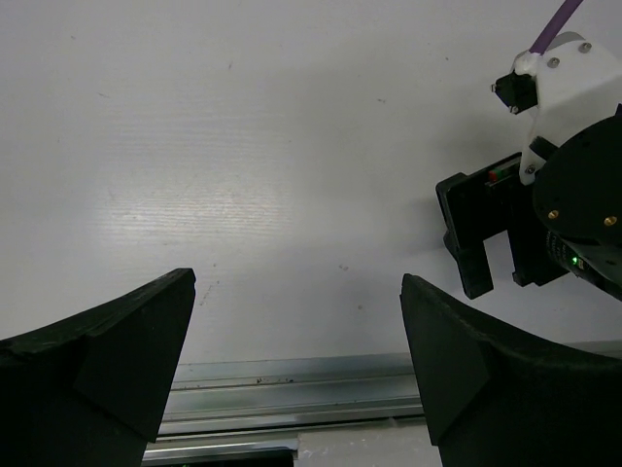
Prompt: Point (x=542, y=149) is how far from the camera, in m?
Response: About 0.219 m.

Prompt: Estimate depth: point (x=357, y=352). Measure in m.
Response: About 0.357 m.

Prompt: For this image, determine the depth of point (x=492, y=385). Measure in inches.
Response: About 2.9 in.

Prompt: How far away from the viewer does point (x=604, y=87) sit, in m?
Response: About 0.201 m.

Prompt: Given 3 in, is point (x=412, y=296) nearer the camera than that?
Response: No.

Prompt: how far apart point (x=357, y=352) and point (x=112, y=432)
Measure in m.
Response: About 0.288 m.

